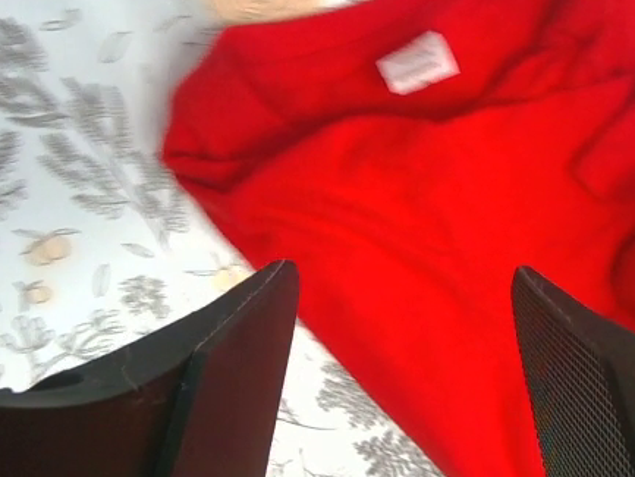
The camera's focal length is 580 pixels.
- i want the little white label at (424, 62) where the red cloth at (560, 157) is. how far left/right, up/down and forward/back in camera terms?
- right by 68 millimetres, down by 33 millimetres, forward by 51 millimetres
- In terms of width, is the little white label smaller than 36 millimetres? Yes or no?
- yes
